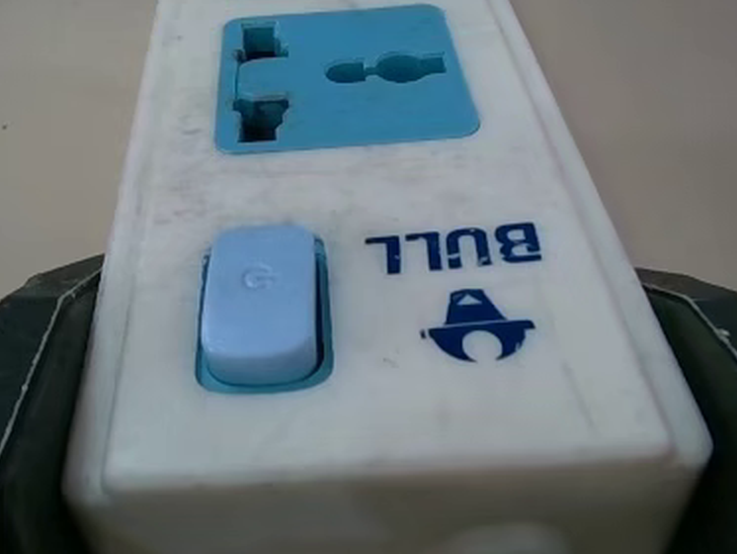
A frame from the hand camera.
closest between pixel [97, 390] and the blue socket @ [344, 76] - Pixel [97, 390]
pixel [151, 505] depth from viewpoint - 64 millimetres
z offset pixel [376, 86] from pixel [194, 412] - 33 millimetres
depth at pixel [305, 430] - 66 millimetres
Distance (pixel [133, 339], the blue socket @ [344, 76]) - 52 millimetres
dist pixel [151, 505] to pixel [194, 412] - 8 millimetres
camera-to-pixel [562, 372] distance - 71 millimetres
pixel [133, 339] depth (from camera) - 71 millimetres
